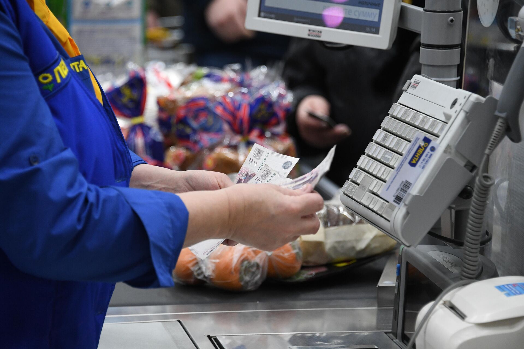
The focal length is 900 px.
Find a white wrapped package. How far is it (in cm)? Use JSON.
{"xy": [342, 238], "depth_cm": 145.6}
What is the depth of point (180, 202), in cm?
99.6
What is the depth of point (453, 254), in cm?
116.3
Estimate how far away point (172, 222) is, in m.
0.984
